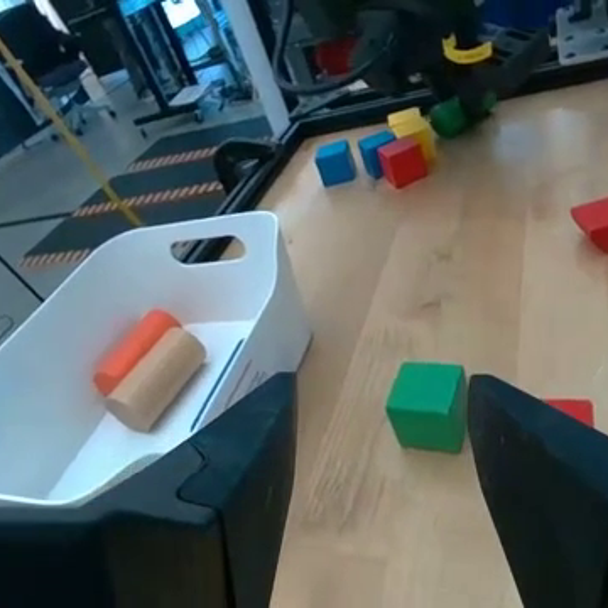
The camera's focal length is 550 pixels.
Reading the picture like a line of English text, which of the tan cylinder at (x=147, y=390) or the green cube at (x=428, y=396) would you reach first?
The tan cylinder

Is it untrue that the green cube at (x=428, y=396) is not left of the tan cylinder at (x=147, y=390)?
No

Towing the green cube at (x=428, y=396) and the orange block at (x=157, y=321) away from the lens together, is the green cube at (x=428, y=396) the trailing one?
Yes

A shout from the camera bounces off each object. Which of the green cube at (x=428, y=396) or the orange block at (x=157, y=321) sends its echo back slower?
The orange block

